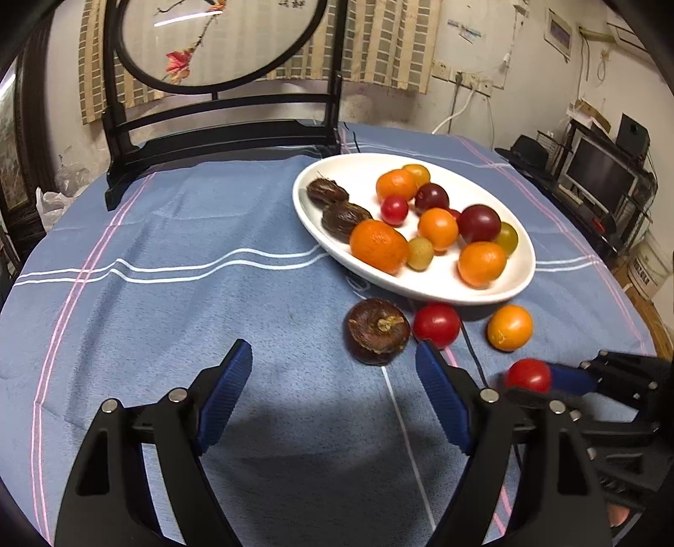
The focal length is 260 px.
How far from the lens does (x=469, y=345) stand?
16.6cm

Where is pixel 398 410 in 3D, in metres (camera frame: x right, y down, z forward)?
(0.038, 0.078, 0.133)

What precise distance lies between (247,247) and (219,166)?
0.682ft

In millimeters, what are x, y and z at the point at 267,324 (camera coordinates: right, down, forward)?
(-43, 31, 166)

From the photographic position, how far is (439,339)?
0.500ft

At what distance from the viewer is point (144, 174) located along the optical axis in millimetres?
320

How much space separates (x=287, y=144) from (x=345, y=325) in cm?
30.2

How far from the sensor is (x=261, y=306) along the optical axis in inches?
6.87

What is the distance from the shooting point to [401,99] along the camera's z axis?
0.881m

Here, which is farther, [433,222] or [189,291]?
[433,222]

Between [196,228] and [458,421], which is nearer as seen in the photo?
[458,421]

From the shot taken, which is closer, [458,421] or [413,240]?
[458,421]

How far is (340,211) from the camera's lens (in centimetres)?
21.0

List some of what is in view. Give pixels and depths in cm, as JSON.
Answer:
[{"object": "blue striped cloth", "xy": [177, 261], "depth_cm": 19.8}, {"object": "brown fruit", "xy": [378, 330], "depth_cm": 14.9}]

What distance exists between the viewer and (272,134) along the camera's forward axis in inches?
13.00

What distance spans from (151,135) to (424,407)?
1.260 meters

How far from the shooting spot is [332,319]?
172 mm

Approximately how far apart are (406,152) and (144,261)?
45.9cm
